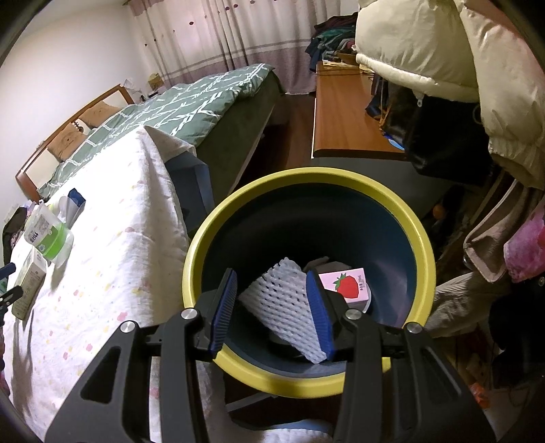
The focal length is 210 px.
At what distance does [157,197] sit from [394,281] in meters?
0.32

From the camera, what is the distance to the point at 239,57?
208.6cm

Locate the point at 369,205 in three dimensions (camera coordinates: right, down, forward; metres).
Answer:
(0.113, -0.020, 0.220)

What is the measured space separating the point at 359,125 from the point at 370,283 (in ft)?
1.57

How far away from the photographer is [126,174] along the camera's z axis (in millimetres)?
240

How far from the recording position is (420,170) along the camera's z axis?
10.57 inches

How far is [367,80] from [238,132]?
2.596 feet

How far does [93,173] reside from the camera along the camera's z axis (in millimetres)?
285

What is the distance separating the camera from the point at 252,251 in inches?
10.70

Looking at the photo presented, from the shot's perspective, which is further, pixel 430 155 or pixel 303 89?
pixel 303 89

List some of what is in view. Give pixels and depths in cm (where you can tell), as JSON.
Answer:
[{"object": "yellow-rimmed bin", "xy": [341, 181], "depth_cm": 23.0}, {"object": "white foam net", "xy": [284, 307]}, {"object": "table", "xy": [112, 239], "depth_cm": 16.6}, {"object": "pink strawberry carton", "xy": [349, 285], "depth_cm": 26.2}]

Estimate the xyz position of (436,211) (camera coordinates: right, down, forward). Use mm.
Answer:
(335, -23, 324)

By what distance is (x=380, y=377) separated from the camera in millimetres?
43

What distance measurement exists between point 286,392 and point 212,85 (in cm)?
175.9

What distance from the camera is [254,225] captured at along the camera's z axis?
0.859ft

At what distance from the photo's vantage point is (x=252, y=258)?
0.896 feet

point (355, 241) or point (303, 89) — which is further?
point (303, 89)

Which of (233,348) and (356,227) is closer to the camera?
(233,348)
